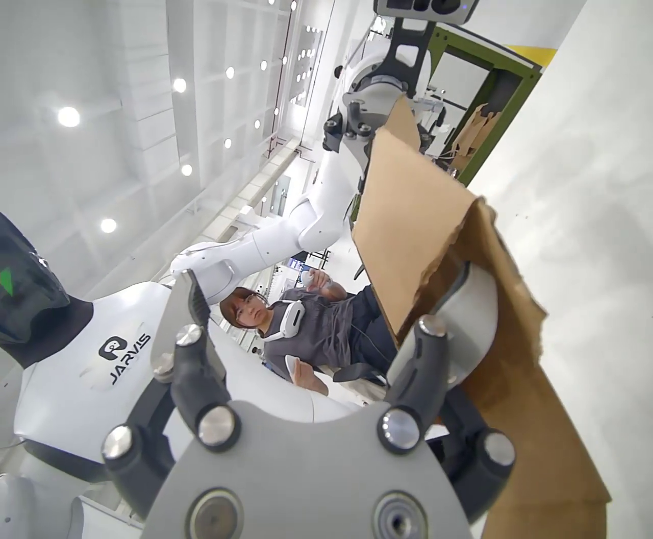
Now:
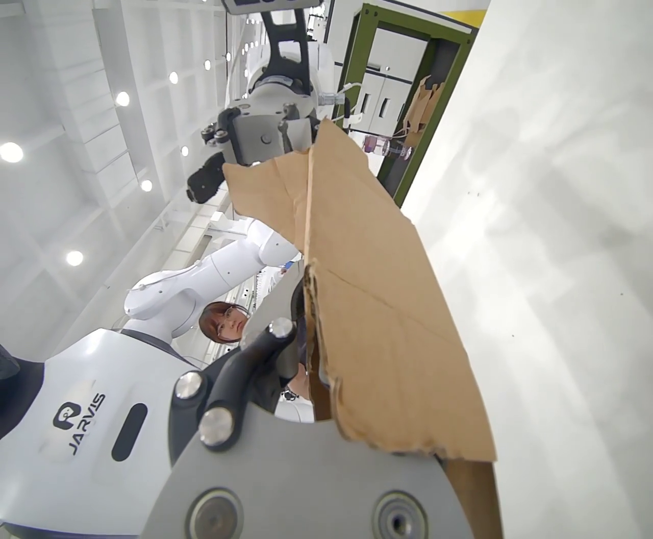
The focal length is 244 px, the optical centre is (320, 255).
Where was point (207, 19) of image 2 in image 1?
[271, 21]
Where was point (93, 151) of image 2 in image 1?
[144, 129]
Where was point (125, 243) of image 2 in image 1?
[157, 220]
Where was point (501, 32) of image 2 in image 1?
[571, 71]
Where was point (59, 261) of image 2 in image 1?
[94, 226]
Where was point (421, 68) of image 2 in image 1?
[478, 96]
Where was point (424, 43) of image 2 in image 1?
[486, 72]
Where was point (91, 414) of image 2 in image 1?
[135, 351]
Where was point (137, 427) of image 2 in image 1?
hidden
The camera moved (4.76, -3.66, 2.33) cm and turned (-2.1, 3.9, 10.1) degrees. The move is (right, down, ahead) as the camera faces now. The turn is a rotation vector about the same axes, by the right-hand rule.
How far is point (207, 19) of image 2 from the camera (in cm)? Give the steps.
Same point in image 1: (271, 21)
Lens distortion: too large to triangulate
Depth by eye ≈ 504.0 cm
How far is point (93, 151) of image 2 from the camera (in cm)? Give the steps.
Same point in image 1: (144, 129)
Lens distortion: too large to triangulate
Depth by eye ≈ 374.0 cm
